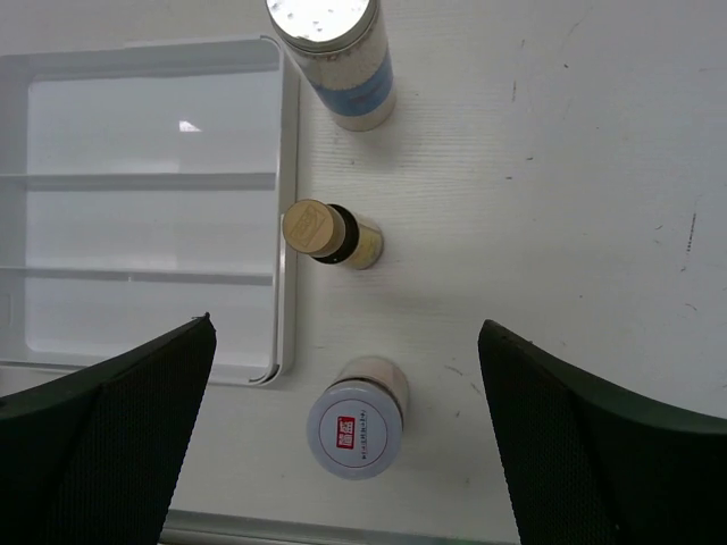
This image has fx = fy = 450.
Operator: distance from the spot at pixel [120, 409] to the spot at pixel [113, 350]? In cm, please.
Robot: 35.8 centimetres
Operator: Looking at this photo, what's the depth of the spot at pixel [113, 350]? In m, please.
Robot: 0.402 metres
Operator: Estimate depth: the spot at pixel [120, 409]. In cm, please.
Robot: 9.3 centimetres
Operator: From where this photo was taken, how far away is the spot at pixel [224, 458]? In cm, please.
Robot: 39.5 centimetres
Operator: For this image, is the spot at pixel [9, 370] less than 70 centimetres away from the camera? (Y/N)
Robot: Y
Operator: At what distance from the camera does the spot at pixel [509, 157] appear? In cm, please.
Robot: 35.3 centimetres
